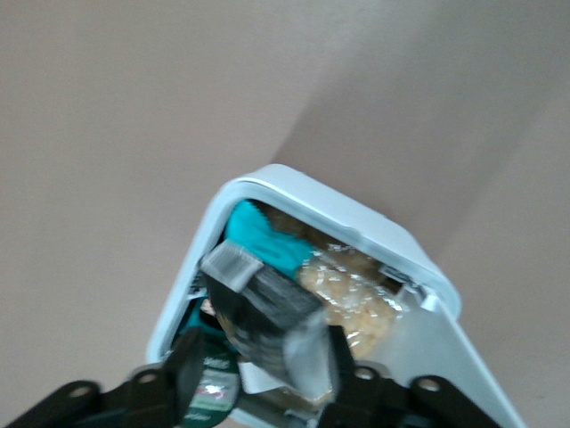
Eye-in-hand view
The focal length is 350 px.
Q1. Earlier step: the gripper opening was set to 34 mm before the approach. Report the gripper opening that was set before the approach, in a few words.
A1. 34 mm

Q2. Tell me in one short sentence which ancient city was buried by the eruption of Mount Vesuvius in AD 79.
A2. Pompeii was buried by the eruption of Mount Vesuvius in AD 79.

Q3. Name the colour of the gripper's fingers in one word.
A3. Black

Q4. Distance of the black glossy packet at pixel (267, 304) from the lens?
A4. I'd say 0.155 m.

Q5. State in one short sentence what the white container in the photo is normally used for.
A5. It is used to hold and store items.

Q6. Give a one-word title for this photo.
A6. Packets

